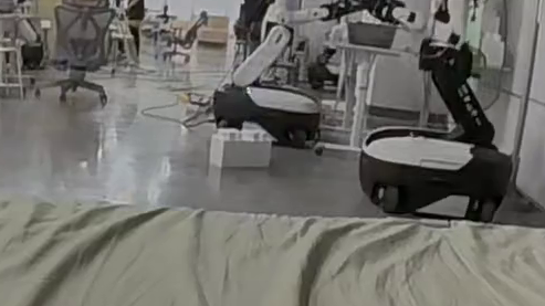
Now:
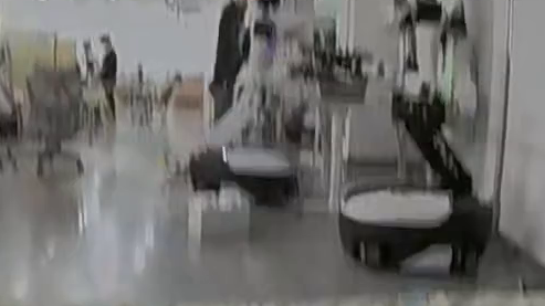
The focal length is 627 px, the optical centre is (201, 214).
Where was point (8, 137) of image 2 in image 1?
[32, 65]
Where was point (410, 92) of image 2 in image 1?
[439, 40]
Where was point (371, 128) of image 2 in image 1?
[397, 76]
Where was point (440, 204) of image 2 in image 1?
[461, 152]
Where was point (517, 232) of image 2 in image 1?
[534, 188]
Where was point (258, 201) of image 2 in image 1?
[278, 140]
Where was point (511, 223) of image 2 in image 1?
[528, 179]
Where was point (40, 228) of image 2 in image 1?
[59, 154]
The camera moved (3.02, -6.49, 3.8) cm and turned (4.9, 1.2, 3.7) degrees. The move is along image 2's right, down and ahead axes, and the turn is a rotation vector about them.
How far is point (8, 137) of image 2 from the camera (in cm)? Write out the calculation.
Match in image 1: (32, 65)
Lens distortion: too large to triangulate
Depth by eye ≈ 587.1 cm
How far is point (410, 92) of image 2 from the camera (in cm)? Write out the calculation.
Match in image 1: (439, 40)
Lens distortion: too large to triangulate
Depth by eye ≈ 263.2 cm
